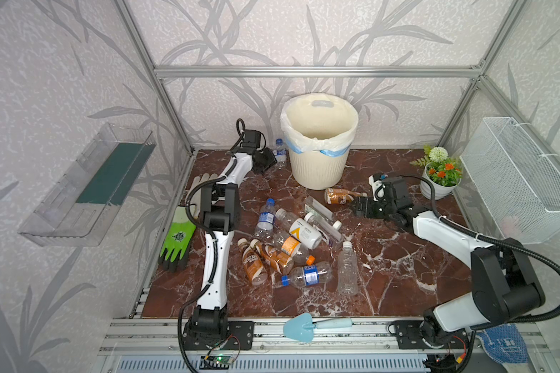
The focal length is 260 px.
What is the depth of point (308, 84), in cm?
104.0
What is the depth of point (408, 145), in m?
1.290
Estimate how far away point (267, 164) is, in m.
1.038
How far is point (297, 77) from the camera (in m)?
1.015
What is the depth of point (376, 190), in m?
0.824
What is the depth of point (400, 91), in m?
1.071
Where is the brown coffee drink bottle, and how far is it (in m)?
(332, 196), 1.002 m
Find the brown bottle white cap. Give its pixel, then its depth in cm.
(253, 262), 83.9 cm
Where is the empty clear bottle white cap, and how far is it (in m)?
(348, 255), 0.851 m
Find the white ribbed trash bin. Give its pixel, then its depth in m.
(319, 137), 0.857 m
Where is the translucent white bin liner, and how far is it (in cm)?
(312, 121), 105.2 cm
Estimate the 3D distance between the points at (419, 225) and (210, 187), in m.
0.528
